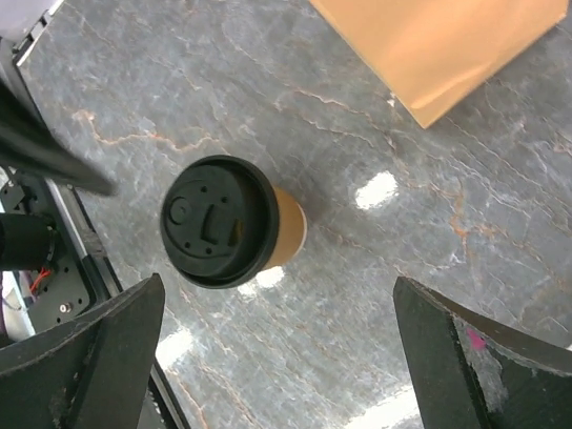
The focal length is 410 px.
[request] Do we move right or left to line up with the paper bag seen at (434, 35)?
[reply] right
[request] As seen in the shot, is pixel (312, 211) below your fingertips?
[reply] no
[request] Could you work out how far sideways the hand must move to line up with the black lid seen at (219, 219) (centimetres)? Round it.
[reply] left: 4
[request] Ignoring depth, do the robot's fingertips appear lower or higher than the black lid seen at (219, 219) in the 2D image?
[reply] lower
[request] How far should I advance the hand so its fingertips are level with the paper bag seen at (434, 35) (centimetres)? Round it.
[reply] 12
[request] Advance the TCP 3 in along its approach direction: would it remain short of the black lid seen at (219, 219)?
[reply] yes
